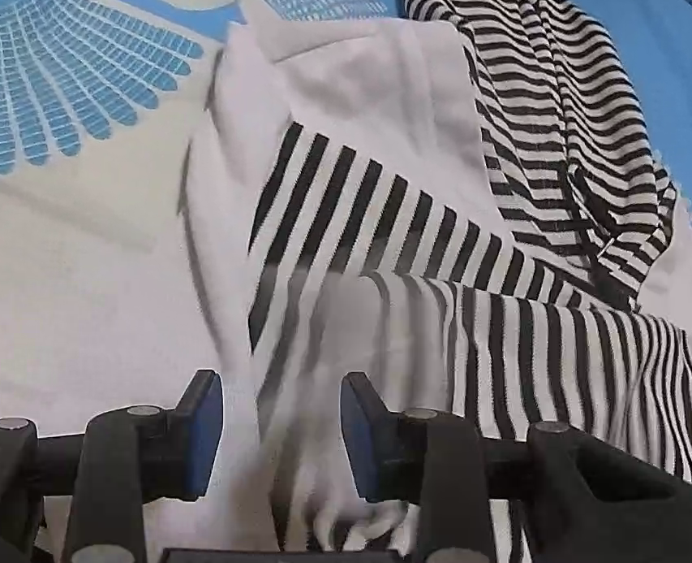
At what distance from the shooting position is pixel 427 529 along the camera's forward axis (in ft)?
0.230

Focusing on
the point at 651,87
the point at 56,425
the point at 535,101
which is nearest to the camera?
the point at 56,425

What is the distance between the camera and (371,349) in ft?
0.867

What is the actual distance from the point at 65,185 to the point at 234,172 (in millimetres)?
76

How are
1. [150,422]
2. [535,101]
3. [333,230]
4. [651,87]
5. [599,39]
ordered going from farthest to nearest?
1. [651,87]
2. [599,39]
3. [535,101]
4. [333,230]
5. [150,422]

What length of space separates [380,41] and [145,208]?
16.1 centimetres

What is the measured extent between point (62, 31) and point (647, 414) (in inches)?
15.44

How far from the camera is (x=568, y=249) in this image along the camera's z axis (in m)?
0.351

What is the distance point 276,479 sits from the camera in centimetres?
22.4

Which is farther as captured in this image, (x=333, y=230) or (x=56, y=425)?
(x=333, y=230)

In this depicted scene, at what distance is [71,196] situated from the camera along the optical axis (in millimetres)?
241

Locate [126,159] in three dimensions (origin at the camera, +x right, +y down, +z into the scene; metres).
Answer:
(-0.100, -0.055, 0.261)

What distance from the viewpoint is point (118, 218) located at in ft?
0.814

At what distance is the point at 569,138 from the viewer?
0.405 metres

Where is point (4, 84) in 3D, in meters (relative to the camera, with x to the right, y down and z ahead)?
(-0.162, -0.093, 0.245)

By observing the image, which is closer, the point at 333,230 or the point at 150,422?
the point at 150,422

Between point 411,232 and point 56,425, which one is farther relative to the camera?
point 411,232

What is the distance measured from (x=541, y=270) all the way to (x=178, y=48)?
233mm

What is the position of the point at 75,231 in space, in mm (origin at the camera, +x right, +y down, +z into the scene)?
(-113, -20, 236)

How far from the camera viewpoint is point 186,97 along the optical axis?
0.291m

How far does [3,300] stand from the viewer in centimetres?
21.0

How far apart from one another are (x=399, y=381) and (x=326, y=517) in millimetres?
70

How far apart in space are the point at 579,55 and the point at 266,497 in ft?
1.468
